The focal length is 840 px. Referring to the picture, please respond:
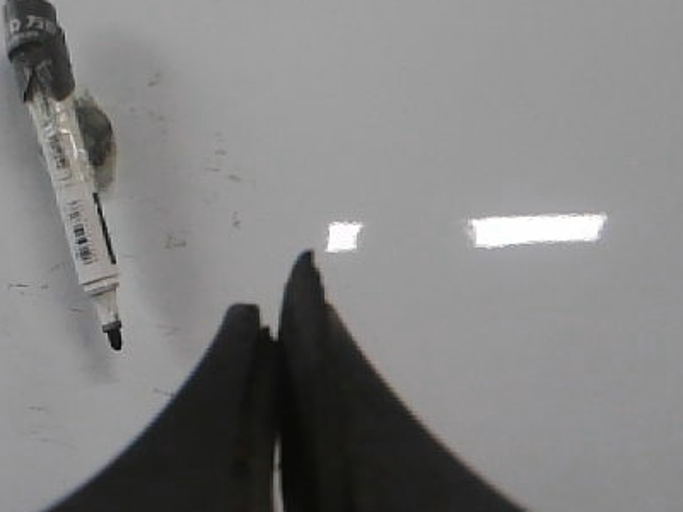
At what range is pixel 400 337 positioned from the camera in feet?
1.03

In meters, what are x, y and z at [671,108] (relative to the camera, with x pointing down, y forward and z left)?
(-0.057, 0.330, -0.127)

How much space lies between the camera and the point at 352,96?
32.2cm

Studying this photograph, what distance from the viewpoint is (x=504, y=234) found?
0.32m

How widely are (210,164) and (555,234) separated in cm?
13.3

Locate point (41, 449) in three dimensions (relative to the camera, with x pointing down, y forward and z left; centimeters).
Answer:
(6.9, 30.5, 10.8)

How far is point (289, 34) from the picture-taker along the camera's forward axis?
0.32m

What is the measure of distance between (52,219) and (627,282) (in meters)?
0.21

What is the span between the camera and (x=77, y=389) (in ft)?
1.01

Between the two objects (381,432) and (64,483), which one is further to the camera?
(64,483)

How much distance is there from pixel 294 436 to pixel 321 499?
22 mm

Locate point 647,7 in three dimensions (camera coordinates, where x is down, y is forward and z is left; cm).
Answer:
(-9.9, 33.4, -12.1)

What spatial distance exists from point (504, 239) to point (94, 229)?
0.15 meters

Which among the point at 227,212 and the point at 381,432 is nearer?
the point at 381,432

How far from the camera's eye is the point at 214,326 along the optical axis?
0.31 metres

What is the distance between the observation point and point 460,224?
0.32m

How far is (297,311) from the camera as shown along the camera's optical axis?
0.368 feet

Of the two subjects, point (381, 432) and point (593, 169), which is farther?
point (593, 169)

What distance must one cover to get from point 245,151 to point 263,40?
4.5 cm

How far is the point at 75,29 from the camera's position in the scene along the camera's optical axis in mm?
317

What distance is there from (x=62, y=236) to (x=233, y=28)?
0.10 metres
